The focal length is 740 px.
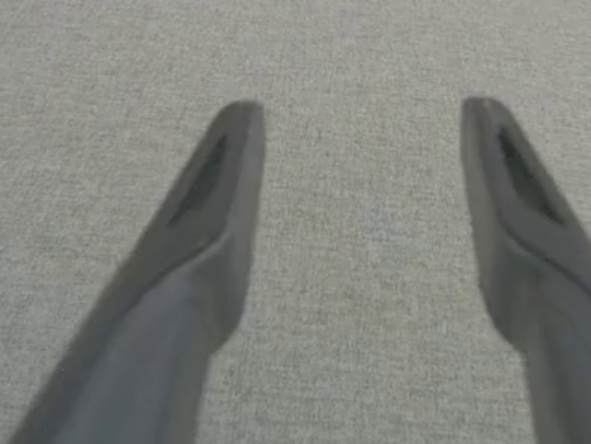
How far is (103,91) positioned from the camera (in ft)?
0.958

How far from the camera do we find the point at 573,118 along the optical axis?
0.288 m

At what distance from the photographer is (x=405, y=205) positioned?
25.5cm

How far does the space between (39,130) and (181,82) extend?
2.25 inches

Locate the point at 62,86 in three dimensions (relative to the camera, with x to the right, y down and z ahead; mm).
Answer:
(-93, -54, 293)

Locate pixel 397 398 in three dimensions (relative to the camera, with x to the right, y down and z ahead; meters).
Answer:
(0.028, 0.047, 0.213)

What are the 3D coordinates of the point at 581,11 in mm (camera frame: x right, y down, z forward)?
(143, -104, 348)

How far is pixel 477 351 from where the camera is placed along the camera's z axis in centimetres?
22.1

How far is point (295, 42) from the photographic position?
1.037ft

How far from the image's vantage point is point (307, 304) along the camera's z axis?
0.230m

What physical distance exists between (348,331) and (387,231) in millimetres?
40

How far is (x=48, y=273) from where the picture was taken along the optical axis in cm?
23.5

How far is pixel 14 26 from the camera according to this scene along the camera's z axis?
0.323 metres

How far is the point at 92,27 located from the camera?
32.1cm
